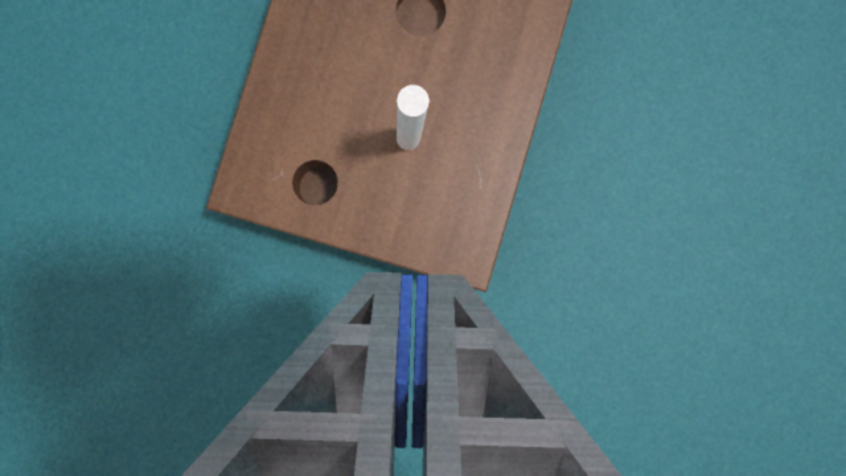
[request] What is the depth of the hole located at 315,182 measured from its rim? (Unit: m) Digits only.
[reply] 0.013
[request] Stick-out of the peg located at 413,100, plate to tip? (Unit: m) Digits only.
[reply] 0.040
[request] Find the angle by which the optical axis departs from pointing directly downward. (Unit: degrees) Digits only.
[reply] 3
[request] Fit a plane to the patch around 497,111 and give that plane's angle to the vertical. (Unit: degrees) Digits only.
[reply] 90
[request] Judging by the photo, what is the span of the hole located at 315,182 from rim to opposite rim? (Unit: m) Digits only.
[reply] 0.011
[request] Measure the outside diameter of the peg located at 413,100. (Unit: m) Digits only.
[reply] 0.006
